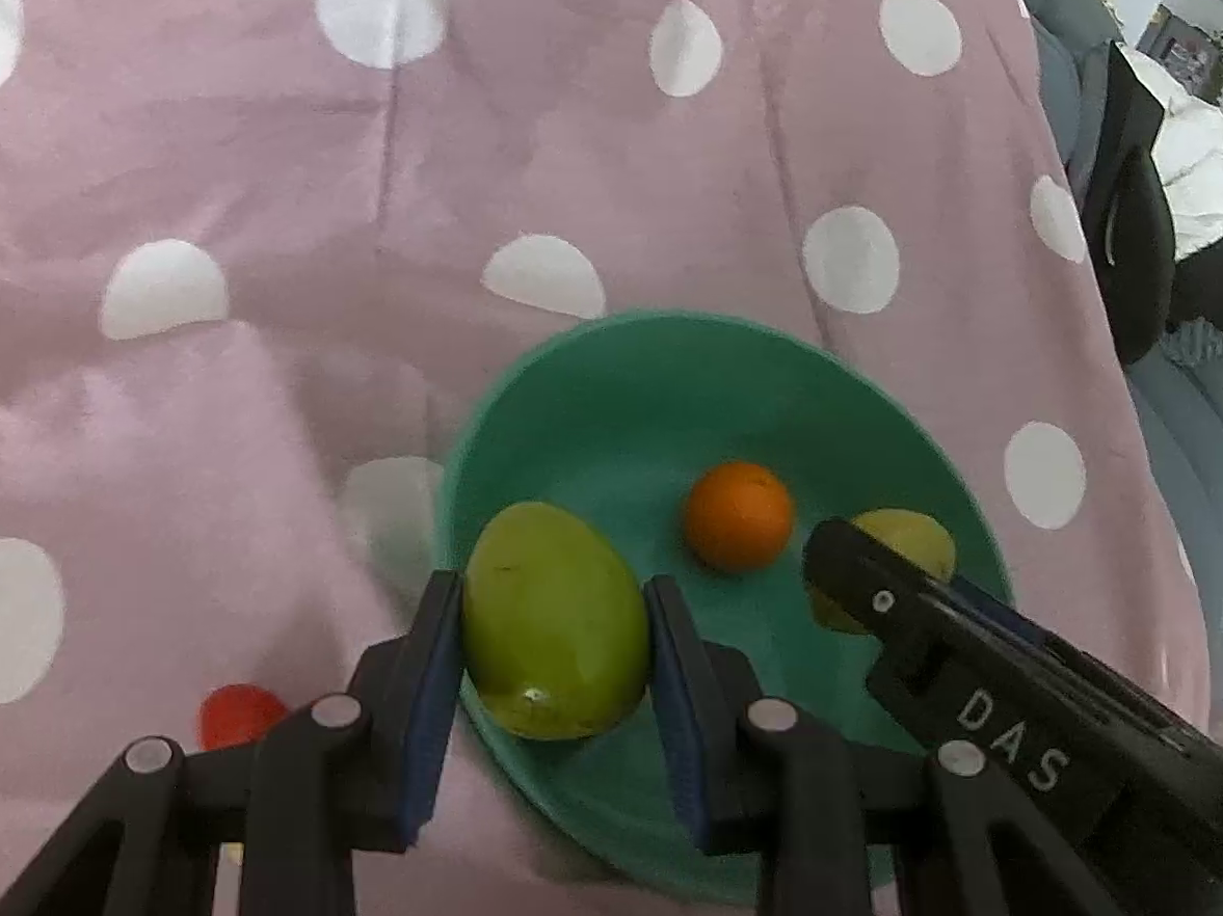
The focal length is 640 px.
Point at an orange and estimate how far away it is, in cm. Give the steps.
Location: (736, 520)
Opposite edges: (714, 567), (763, 467)
Apparent span = sqrt((763 - 714)**2 + (567 - 467)**2) = 111 px
True span ~ 4.3 cm
Depth = focal length * true span / apparent span = 640 * 4.3 / 111 = 24.8 cm
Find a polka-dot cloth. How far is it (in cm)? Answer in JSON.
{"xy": [164, 168], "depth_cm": 23.1}
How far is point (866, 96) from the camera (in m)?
0.339
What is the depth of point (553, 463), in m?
0.244
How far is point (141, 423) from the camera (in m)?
0.221
